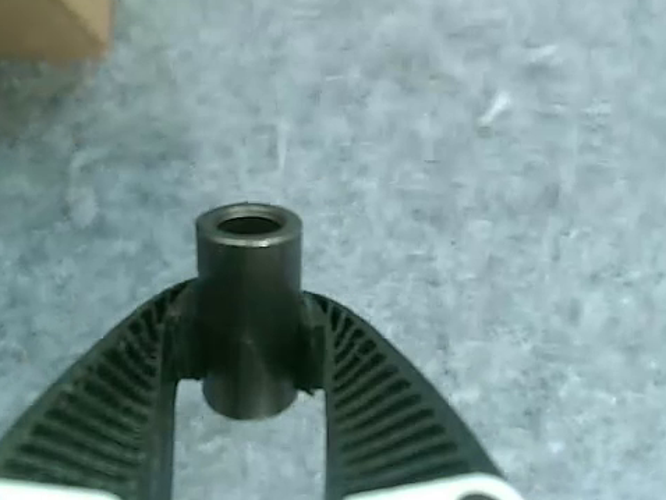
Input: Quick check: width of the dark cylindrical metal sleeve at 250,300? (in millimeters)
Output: 19mm
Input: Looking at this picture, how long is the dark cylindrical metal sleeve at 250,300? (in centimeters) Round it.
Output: 4cm
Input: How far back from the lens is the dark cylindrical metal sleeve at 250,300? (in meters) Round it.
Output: 0.11m
